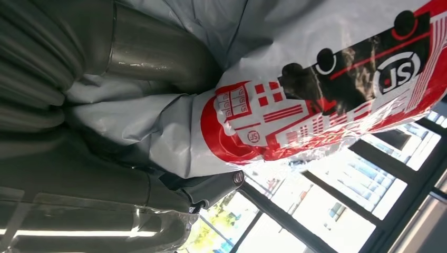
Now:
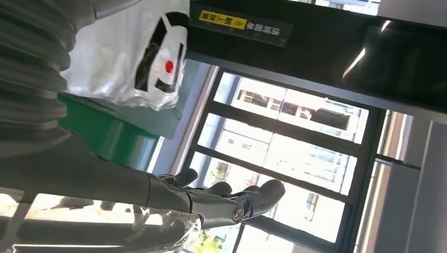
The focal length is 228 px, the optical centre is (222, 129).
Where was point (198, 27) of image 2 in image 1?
out of view
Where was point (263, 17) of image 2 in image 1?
out of view
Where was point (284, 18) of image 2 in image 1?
out of view
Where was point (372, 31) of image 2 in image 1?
out of view
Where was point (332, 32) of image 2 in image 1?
out of view
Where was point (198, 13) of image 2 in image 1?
out of view
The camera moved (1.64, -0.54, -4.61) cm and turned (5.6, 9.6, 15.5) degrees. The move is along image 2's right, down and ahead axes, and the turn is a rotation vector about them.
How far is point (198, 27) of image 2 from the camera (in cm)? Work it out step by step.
In image 1: out of view, so can't triangulate
Estimated depth ≈ 45.4 cm
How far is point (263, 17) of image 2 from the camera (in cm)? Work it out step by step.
In image 1: out of view, so can't triangulate
Estimated depth ≈ 44.1 cm
